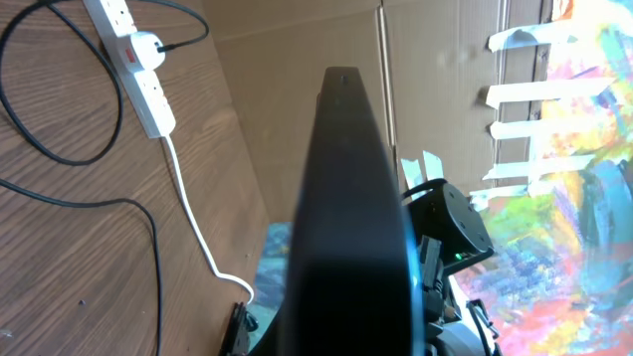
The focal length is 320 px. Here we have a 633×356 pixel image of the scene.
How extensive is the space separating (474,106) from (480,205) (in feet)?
1.130

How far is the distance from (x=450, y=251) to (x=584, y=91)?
97.5cm

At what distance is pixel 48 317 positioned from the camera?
30.8cm

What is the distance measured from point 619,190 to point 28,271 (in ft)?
4.765

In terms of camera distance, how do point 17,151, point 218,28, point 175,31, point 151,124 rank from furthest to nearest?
1. point 218,28
2. point 175,31
3. point 151,124
4. point 17,151

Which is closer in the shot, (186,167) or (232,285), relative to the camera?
(186,167)

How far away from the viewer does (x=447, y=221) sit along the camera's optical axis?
229 mm

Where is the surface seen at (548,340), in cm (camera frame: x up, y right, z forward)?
(-69.8, 99.7, 136.9)

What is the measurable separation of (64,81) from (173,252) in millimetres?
289

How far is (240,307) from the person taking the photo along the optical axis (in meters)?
0.729

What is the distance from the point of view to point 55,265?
324mm

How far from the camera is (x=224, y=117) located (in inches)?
33.35

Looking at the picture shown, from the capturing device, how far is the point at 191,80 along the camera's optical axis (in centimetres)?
69.4

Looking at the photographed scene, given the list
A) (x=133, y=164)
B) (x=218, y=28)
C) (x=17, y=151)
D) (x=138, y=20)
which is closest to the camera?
(x=17, y=151)

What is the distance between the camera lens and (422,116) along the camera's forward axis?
36.92 inches

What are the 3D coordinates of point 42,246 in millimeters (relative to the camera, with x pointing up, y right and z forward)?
(-67, -269, 314)

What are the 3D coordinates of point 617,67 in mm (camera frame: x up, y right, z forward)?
(301, 816, 868)

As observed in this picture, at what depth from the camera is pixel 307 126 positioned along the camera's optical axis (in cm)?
96.1

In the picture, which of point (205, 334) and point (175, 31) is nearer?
point (205, 334)

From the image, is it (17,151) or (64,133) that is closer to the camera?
(17,151)

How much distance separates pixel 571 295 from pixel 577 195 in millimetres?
476

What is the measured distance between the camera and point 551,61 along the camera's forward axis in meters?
0.860

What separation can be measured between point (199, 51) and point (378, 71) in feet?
1.517
